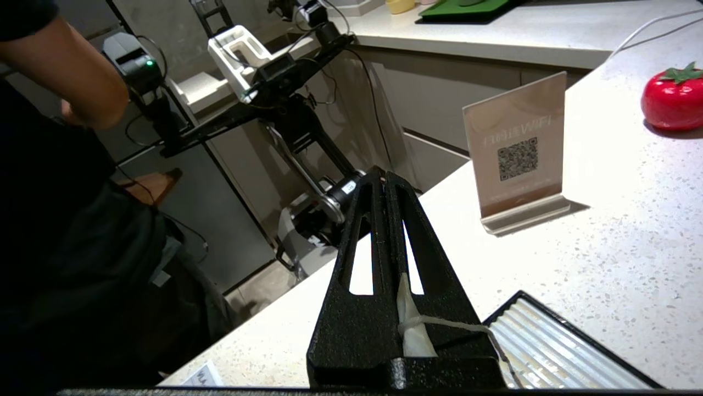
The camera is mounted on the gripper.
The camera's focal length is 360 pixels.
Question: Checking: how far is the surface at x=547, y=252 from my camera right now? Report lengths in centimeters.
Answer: About 37.2 centimeters

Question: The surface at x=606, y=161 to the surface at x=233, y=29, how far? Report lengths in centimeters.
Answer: About 113.4 centimeters

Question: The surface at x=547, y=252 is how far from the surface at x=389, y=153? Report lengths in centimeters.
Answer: About 129.1 centimeters

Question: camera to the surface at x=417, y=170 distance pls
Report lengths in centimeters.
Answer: About 151.5 centimeters

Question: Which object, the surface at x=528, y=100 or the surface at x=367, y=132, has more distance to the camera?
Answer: The surface at x=367, y=132

